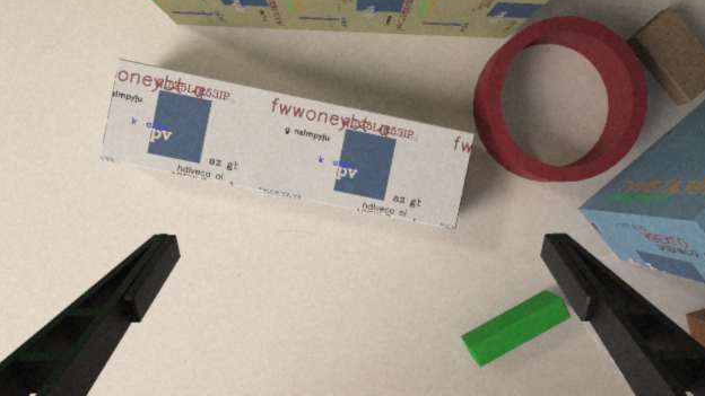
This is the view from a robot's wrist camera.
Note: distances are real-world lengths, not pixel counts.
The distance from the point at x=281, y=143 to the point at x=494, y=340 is 16.2 centimeters.
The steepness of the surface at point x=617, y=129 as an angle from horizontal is 90°.
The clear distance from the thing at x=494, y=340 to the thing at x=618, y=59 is 6.6 centimeters.
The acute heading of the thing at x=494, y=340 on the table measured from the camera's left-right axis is 28°.
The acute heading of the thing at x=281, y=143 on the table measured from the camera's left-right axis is 11°.
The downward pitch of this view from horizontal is 88°.
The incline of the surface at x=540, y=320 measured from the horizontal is 0°.
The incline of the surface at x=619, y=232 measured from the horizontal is 90°.
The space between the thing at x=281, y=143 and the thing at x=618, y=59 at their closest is 1.2 centimeters.
